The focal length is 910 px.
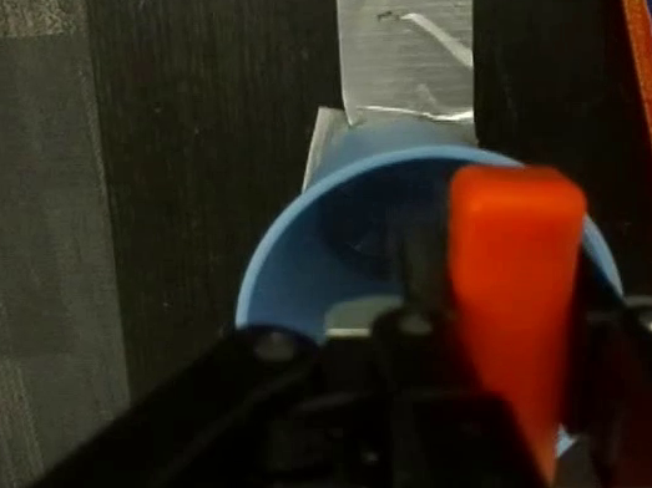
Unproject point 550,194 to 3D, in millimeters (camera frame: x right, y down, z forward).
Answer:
(35, -8, 141)

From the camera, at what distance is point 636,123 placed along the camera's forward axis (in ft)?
1.066

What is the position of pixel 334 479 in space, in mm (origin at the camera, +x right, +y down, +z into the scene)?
(1, 33, 128)

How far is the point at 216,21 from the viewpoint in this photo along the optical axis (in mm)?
317

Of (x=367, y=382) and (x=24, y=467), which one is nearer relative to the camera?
(x=367, y=382)

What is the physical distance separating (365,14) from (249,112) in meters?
0.054

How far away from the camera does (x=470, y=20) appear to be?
1.033ft

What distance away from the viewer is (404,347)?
127 millimetres

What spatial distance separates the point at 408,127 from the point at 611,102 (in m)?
0.075

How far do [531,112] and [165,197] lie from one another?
0.137 metres

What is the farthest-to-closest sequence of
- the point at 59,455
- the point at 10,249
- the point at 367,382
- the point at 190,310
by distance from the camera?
the point at 59,455
the point at 10,249
the point at 190,310
the point at 367,382

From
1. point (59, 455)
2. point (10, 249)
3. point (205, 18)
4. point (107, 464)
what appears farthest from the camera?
point (59, 455)

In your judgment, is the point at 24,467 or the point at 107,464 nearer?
the point at 107,464

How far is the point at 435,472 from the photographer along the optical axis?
3.68 inches

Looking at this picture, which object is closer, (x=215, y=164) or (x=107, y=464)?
(x=107, y=464)

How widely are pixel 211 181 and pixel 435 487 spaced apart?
255 mm

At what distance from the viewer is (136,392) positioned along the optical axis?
0.366 meters

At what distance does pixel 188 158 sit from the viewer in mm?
333

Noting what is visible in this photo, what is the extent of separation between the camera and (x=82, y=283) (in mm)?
1355

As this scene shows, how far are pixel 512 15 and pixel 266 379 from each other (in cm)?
23.0

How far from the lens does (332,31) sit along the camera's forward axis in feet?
1.043

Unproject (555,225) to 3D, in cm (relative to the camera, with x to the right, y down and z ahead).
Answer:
(3.6, -0.3, 14.1)
